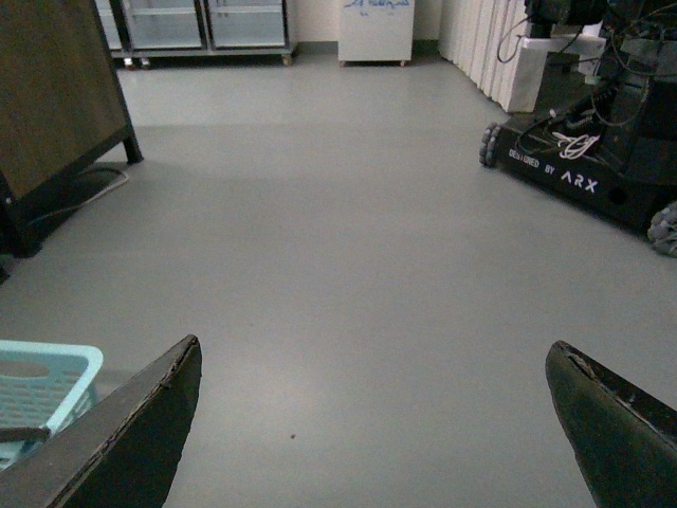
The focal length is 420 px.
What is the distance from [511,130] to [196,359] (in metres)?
1.414

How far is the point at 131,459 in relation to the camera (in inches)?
2.80

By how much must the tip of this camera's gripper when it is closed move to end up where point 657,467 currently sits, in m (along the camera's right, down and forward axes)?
(0.045, 0.012, -0.031)

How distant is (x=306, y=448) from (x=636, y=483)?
1.967 feet

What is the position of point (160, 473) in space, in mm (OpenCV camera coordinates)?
(-35, 42, 82)

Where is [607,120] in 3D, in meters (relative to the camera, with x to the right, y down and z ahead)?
(0.679, -0.351, 1.054)

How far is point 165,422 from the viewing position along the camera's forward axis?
0.266 ft

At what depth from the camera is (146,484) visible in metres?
0.077

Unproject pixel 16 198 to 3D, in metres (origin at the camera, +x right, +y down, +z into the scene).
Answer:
(-0.754, -0.142, 0.975)

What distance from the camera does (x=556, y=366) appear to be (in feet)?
0.314

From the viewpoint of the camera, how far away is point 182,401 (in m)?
0.087

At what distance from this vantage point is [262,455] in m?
0.607

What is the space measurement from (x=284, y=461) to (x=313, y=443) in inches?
1.93

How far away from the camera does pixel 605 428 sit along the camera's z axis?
8.0cm

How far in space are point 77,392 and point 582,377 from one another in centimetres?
57.0

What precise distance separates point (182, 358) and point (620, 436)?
0.086 metres

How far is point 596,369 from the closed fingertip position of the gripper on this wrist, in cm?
4.7

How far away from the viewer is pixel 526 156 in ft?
4.174

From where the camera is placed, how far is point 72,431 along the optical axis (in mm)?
66
